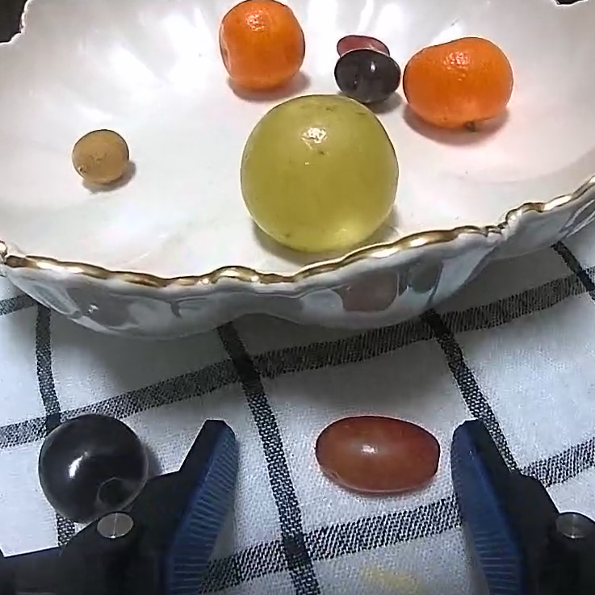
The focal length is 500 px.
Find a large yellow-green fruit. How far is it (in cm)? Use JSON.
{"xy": [319, 165], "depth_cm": 12.9}
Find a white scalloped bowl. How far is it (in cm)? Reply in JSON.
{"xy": [167, 253], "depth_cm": 15.4}
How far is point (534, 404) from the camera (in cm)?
13.1
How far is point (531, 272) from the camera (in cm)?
16.0
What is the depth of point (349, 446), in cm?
11.2
